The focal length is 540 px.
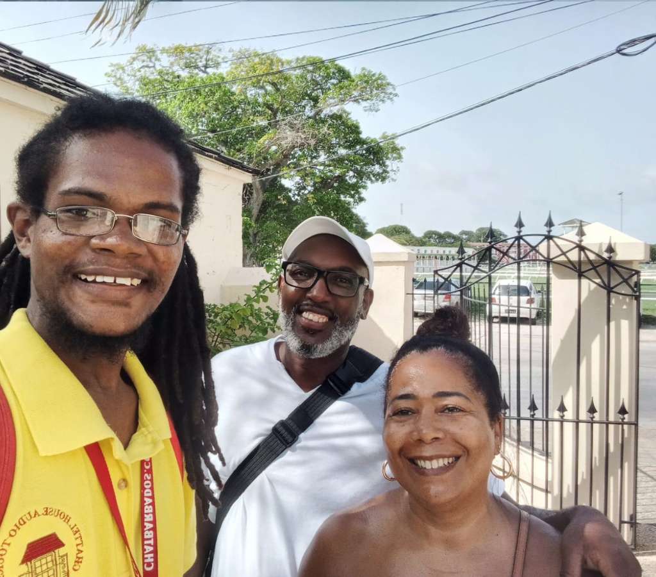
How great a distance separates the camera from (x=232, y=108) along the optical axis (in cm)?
2092

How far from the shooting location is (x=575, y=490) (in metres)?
4.16

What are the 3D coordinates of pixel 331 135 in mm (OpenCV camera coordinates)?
(131, -5692, 20172)

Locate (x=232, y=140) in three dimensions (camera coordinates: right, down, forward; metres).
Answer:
(-3.65, -5.67, 20.80)

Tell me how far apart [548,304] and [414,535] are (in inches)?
131

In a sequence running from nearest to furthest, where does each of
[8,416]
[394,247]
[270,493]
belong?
[8,416] → [270,493] → [394,247]

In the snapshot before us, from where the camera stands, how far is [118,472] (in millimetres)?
1113

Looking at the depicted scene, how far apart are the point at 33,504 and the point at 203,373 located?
2.73 feet

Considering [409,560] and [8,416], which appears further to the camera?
[409,560]

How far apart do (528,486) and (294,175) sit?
665 inches

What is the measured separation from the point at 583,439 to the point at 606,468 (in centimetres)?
26

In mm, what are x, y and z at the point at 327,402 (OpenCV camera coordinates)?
(-1, 429, 2033)

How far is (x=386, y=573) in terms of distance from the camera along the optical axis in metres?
1.49

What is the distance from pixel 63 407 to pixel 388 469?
1.18m

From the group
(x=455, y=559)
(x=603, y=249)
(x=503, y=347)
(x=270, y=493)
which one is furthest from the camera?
(x=503, y=347)

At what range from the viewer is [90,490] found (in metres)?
1.02

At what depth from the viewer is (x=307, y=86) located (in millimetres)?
20984

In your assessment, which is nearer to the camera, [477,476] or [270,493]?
[477,476]

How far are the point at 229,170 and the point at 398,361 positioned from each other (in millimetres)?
7569

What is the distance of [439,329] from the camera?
1884 millimetres

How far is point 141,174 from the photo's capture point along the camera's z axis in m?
1.14

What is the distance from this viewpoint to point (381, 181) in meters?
22.3

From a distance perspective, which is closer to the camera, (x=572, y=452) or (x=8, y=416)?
(x=8, y=416)
